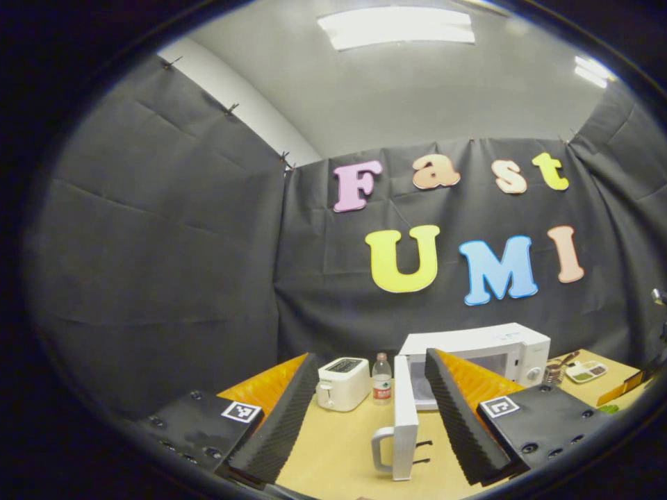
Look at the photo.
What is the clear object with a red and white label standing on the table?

It is a plastic bottle.

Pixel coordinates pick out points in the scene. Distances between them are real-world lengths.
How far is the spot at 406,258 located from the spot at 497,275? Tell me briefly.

Around 0.43 meters.

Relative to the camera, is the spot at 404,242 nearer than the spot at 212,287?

No

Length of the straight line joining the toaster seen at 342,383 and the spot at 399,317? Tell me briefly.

Around 0.43 meters, point to point.

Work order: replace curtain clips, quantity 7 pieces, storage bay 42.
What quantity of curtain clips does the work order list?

The work order lists 7 pieces.

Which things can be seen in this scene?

A toaster, a plastic bottle, an open microwave, colourful letters, a black curtain, ceiling lights and two gripper jaws are in view.

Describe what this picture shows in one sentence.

A fisheye view from a gripper shows its two jaws facing a table with a white toaster, a bottle and a white microwave with its door open, in front of a black curtain decorated with colourful letters.

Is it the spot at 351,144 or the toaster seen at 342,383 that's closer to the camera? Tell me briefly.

The toaster seen at 342,383, by the look of it.

